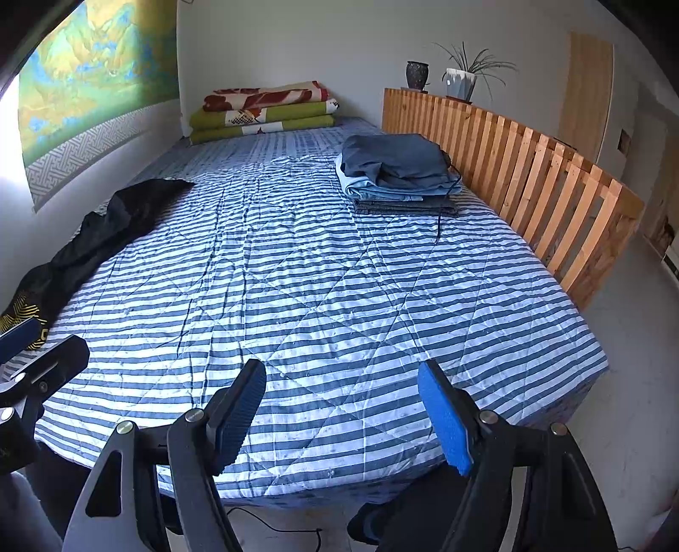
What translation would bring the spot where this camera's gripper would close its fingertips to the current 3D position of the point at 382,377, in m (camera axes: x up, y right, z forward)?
(-0.061, 0.049, 0.170)

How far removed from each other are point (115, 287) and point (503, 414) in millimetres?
695

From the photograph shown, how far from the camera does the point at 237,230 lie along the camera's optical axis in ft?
1.636

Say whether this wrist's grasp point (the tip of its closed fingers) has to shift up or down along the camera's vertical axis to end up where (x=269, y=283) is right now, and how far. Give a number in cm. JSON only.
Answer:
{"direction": "up", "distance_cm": 5.6}

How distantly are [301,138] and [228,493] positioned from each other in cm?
132.7

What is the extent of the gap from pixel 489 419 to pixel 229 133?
163.7 centimetres

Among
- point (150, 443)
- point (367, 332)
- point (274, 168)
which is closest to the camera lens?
point (150, 443)

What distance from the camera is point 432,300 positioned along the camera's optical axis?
0.383 metres

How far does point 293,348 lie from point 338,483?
0.568 ft

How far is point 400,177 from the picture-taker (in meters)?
0.483

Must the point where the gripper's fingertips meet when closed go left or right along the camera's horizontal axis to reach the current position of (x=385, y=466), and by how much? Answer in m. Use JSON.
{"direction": "right", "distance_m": 0.045}

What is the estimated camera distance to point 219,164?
853 millimetres

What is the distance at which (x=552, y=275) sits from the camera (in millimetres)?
459

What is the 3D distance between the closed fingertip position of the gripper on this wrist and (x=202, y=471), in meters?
0.087

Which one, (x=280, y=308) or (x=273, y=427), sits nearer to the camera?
(x=273, y=427)

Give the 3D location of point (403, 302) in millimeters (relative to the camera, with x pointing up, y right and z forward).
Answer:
(-9, 95, 381)

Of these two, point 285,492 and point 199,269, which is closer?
point 285,492

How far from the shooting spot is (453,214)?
1.844 ft

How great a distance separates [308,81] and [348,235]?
1.695 metres

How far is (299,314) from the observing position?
36.2cm

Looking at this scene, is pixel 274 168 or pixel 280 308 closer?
pixel 280 308

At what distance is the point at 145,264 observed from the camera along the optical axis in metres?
0.435

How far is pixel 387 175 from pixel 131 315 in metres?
0.549

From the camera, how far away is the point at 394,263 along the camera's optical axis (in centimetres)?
43.8

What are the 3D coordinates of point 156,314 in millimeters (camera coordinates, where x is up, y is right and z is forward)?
(-30, -299, 352)

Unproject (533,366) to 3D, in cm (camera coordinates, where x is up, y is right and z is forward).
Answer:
(-10.3, 28.3, 29.6)

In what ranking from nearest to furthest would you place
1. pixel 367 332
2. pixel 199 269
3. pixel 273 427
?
pixel 273 427
pixel 367 332
pixel 199 269
